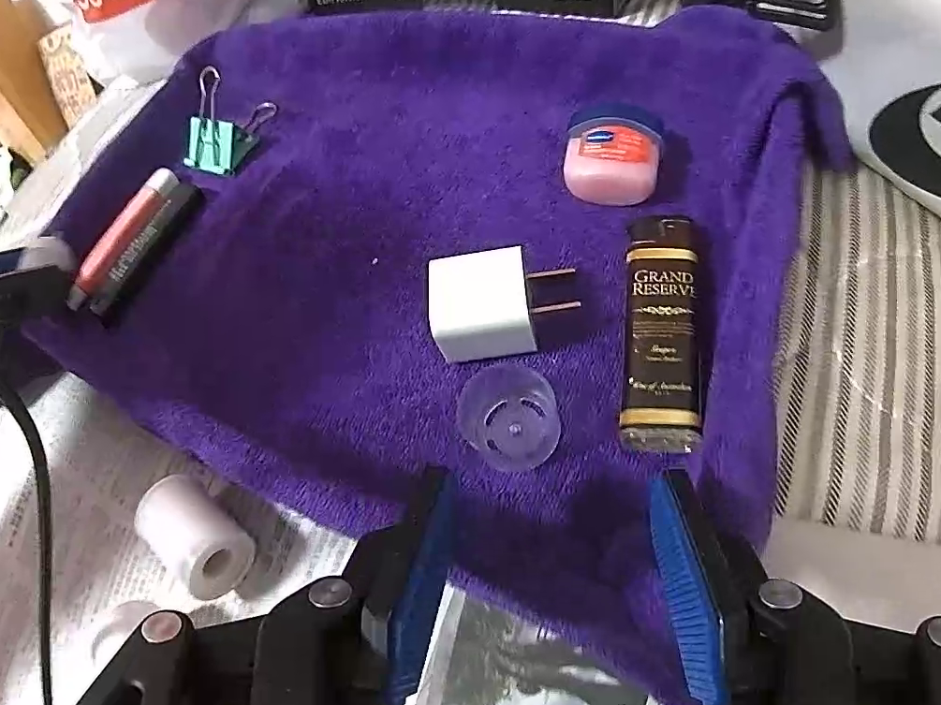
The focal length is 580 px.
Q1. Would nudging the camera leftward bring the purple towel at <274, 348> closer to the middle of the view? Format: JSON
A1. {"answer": "yes"}

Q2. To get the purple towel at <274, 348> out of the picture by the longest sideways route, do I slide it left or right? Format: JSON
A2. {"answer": "right"}

